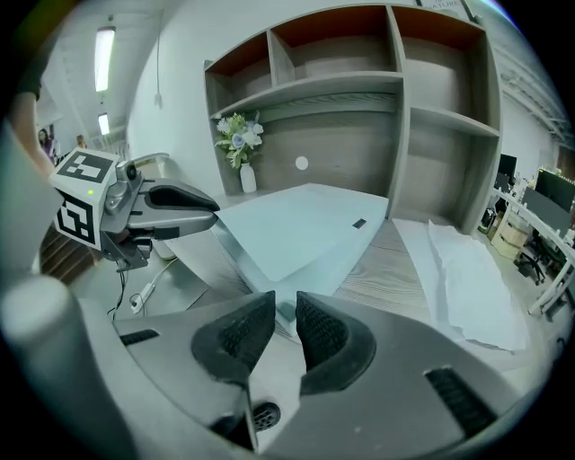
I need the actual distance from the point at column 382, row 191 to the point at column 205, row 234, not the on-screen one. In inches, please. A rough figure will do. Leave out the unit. 21
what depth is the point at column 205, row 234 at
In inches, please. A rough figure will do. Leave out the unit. 13
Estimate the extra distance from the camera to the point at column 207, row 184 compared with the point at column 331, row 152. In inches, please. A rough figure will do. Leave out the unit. 17
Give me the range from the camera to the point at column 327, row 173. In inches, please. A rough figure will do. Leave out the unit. 18
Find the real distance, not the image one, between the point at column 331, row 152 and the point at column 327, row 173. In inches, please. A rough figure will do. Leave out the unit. 3
